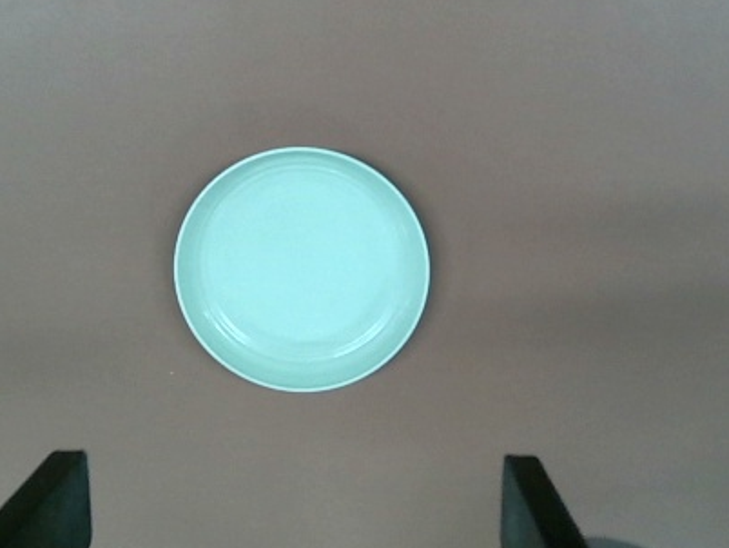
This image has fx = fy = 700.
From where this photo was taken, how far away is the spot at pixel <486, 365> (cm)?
60.0 cm

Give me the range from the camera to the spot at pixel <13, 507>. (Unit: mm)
127 mm

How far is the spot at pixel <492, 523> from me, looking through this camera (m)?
0.646 m

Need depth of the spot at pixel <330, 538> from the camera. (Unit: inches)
25.5 in

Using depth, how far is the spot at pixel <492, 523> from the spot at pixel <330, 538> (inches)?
5.7 in

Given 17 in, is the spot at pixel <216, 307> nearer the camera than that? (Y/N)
N

